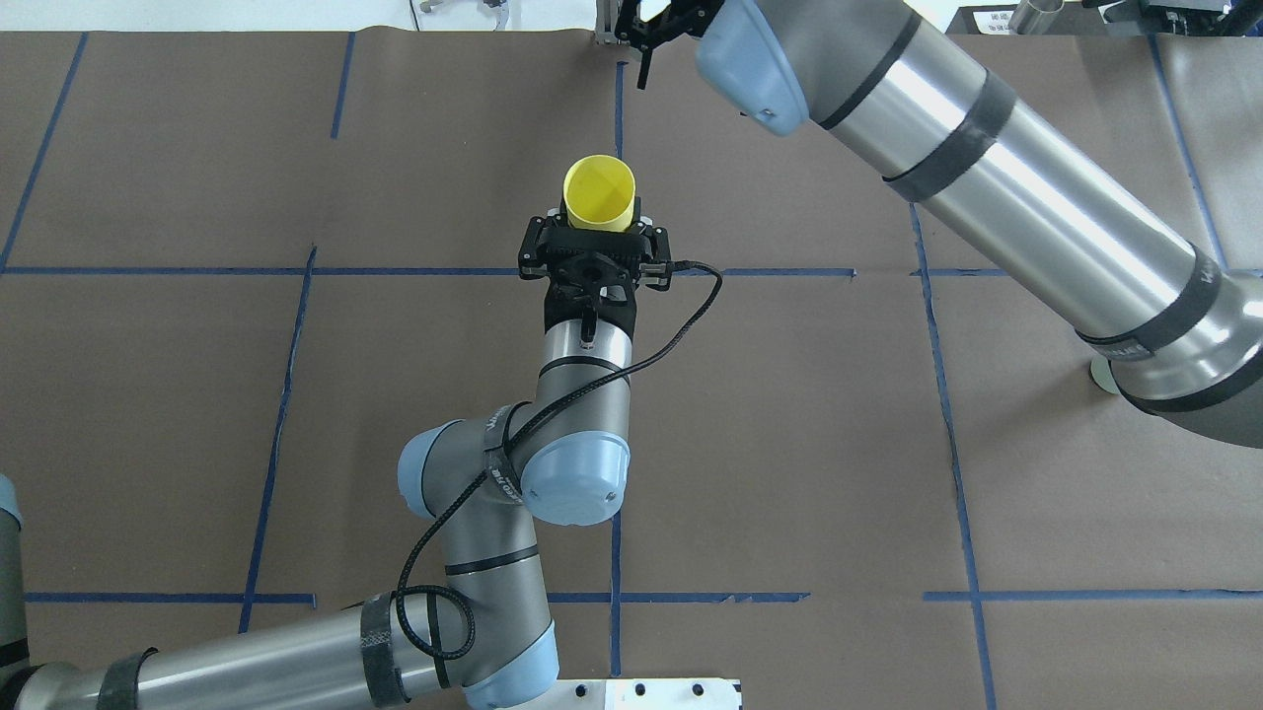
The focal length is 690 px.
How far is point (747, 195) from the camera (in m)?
0.94
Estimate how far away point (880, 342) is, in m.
0.86
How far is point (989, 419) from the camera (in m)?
0.83
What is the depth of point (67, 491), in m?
0.79
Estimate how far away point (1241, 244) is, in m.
0.92
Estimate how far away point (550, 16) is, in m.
1.19
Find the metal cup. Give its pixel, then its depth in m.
(1031, 18), 1.077 m
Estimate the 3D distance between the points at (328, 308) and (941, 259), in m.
0.79
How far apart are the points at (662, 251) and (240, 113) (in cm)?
72.2
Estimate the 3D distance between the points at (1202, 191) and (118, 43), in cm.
156.4
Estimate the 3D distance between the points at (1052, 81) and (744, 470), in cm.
76.0
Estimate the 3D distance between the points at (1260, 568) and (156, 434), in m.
1.28
